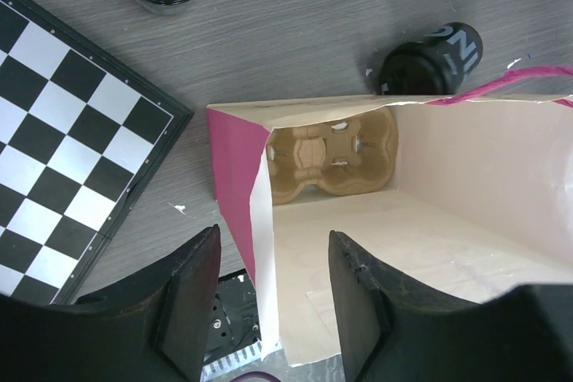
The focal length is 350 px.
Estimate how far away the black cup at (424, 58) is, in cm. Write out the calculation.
Physical size ~ 10.1 cm
Edge pixels: (385, 58), (480, 58)
Size in pixels = 480 - 385 = 95 px
Depth = focal length * physical size / size in pixels = 350 * 10.1 / 95 = 37.2 cm
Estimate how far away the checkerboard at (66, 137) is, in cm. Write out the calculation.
Physical size ~ 27.1 cm
Edge pixels: (66, 25), (66, 298)
Size in pixels = 298 - 25 = 273 px
Depth = focal length * physical size / size in pixels = 350 * 27.1 / 273 = 34.7 cm
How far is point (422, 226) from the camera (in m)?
0.305
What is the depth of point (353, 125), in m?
0.399
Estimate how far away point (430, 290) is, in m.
0.083
